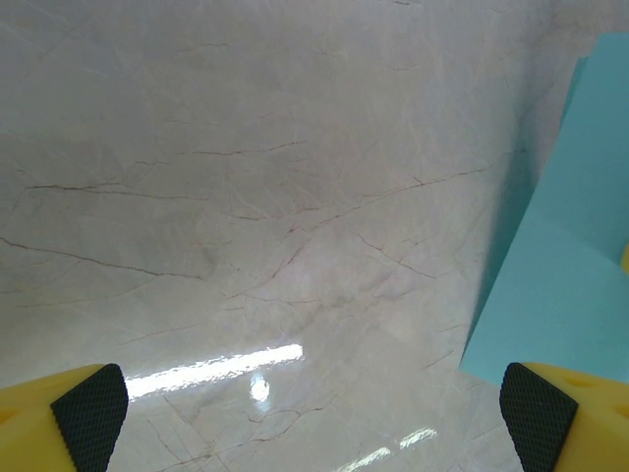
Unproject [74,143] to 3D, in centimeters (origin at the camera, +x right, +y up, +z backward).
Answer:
(-6.5, 2.6, -10.6)

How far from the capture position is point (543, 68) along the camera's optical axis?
23.7 centimetres

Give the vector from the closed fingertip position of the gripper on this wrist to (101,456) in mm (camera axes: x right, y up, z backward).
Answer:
(-47, -13, 8)

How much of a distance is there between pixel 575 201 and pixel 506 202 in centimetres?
4.4

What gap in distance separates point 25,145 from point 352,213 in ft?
0.376

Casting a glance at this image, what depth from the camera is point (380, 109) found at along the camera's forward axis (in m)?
0.167

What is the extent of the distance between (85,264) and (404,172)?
0.135m

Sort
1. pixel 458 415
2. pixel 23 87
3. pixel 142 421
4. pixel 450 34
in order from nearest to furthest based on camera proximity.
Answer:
pixel 23 87, pixel 142 421, pixel 450 34, pixel 458 415

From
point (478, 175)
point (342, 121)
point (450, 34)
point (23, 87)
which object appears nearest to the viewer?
point (23, 87)

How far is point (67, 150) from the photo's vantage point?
0.345 feet

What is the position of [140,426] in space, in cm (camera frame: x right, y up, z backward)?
(-5.6, -6.2, -12.6)

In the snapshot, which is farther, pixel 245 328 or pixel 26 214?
pixel 245 328

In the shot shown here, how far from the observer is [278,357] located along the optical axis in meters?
0.154

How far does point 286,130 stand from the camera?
0.468ft

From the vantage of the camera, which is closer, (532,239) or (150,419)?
(150,419)

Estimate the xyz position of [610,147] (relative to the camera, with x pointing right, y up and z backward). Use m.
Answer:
(0.145, 0.043, -0.183)

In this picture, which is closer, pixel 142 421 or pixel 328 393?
pixel 142 421

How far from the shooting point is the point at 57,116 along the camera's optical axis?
103 mm

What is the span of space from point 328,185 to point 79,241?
9.0 cm

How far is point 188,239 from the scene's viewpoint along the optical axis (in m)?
0.127

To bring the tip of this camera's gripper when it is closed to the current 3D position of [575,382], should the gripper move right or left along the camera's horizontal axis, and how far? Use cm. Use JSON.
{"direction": "right", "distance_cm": 5.3}

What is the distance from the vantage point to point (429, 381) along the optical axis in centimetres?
21.3

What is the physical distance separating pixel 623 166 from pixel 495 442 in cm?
19.7

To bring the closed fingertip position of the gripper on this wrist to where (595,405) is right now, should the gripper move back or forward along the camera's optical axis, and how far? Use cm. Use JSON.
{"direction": "back", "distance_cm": 2.5}

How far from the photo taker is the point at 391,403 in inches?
7.75

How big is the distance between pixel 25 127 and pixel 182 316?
7.0cm

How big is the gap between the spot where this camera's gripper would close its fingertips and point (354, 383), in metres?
0.095
